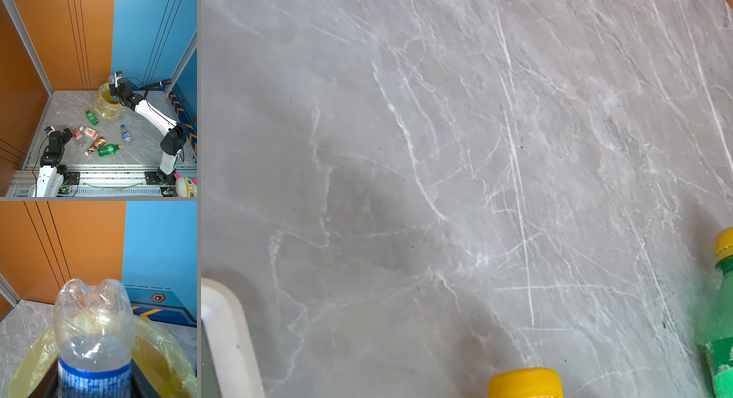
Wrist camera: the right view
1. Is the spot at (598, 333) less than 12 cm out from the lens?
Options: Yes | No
No
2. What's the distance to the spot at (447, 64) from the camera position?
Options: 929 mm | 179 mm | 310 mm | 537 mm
310 mm
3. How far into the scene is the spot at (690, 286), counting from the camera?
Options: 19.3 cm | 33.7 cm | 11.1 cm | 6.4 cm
33.7 cm
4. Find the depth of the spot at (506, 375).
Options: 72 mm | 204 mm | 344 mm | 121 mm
204 mm
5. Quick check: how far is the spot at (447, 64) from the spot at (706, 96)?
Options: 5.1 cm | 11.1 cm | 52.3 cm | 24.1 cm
24.1 cm
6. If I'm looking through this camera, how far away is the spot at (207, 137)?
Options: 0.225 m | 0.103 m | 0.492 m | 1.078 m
0.225 m
